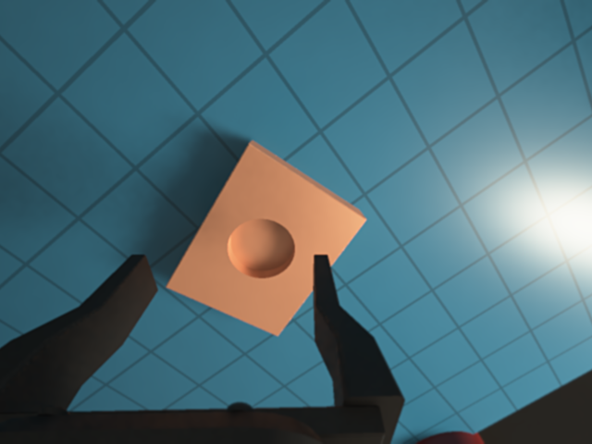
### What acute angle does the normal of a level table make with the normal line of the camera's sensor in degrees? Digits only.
21

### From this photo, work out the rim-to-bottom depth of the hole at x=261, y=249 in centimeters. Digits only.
0.8

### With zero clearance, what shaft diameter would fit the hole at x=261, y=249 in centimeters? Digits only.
3.6

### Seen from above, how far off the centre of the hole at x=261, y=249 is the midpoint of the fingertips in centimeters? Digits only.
1.1

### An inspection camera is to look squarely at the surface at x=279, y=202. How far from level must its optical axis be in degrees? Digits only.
90

